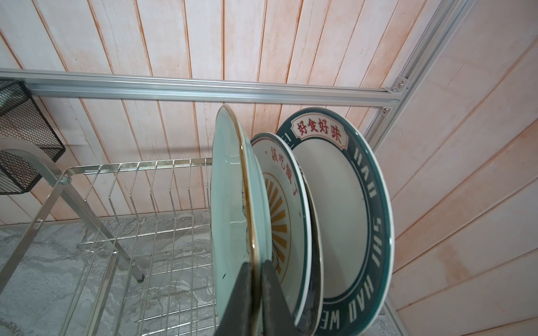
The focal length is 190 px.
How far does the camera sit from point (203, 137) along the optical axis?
1.570 ft

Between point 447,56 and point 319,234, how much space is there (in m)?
0.500

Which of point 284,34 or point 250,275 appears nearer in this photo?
point 250,275

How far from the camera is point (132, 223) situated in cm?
55.5

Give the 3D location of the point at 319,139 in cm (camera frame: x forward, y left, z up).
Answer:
(17.9, -6.0, 2.3)

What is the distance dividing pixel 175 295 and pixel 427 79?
28.85 inches

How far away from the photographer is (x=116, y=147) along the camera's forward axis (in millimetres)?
454

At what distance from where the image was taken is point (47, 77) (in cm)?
31.5

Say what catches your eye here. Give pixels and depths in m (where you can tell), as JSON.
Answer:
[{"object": "dark-teal-rimmed white plate", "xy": [343, 222], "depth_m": 0.152}, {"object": "pale teal plate", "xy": [230, 203]}, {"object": "sunburst plate", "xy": [282, 209], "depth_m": 0.154}]

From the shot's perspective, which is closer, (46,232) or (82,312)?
(82,312)

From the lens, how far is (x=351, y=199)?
144 millimetres

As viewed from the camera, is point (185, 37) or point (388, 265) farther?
point (185, 37)

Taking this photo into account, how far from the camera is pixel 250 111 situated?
1.491ft

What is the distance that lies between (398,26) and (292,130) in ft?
1.231

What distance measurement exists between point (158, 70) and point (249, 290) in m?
0.413

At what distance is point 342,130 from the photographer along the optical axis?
0.146 m

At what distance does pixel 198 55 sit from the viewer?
365 mm

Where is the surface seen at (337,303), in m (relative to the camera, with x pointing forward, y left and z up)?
(0.145, -0.063, -0.100)
